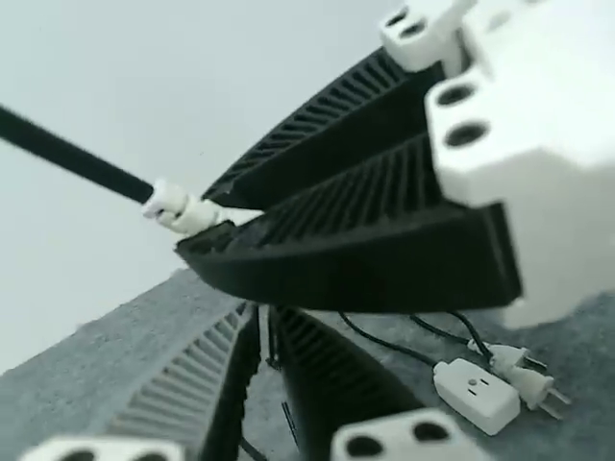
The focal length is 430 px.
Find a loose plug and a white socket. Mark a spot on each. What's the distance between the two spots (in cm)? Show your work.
Loose plug: at (533, 389), depth ~ 28.8 cm
White socket: at (473, 394), depth ~ 28.7 cm
Gap across the image ~ 4.1 cm
Depth gap = 28.8 - 28.7 = 0.1 cm
Straight-line distance = sqrt(gap across the image**2 + depth gap**2) = sqrt(4.1**2 + 0.1**2) = 4.1 cm
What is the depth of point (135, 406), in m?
0.082
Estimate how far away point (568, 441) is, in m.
0.266
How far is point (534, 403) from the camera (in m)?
0.286
